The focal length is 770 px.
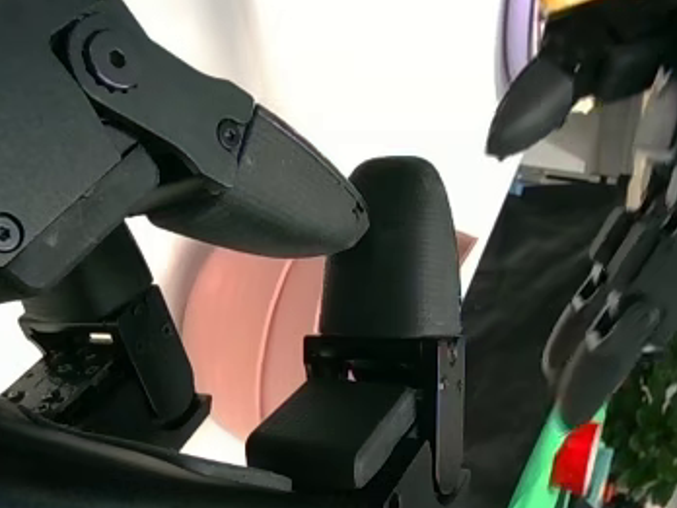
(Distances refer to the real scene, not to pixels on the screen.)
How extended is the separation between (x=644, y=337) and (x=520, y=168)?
89.8cm

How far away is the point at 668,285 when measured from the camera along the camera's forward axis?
26.7 cm

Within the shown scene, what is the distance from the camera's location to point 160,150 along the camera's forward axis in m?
0.095

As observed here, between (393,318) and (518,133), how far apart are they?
15.4 centimetres

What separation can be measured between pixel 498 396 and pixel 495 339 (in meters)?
0.079

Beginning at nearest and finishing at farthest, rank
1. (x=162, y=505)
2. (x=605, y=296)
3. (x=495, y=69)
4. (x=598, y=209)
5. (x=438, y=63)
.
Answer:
1. (x=162, y=505)
2. (x=605, y=296)
3. (x=438, y=63)
4. (x=495, y=69)
5. (x=598, y=209)

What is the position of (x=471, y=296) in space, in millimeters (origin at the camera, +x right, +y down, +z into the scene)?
(178, 58, 1023)

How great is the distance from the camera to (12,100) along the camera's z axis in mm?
80

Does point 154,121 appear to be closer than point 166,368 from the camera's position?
Yes

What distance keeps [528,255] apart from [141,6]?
2.722ft

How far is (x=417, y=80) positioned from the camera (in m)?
0.559

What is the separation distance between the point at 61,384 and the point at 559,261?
0.972 meters

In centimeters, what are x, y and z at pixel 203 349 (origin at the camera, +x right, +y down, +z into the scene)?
(-5.7, 4.1, 32.4)

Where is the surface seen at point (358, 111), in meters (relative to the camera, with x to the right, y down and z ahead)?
(0.013, -0.085, 0.476)

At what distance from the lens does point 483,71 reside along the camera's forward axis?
69.5cm

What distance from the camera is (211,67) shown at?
332 mm

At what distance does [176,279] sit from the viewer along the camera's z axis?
332 millimetres

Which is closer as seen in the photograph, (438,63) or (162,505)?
(162,505)

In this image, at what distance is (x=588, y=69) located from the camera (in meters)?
0.279

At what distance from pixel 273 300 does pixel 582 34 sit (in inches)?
5.90

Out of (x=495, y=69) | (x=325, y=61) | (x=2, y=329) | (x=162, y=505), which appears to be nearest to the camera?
(x=162, y=505)

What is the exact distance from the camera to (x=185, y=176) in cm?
9.8

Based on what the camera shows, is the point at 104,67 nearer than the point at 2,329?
Yes
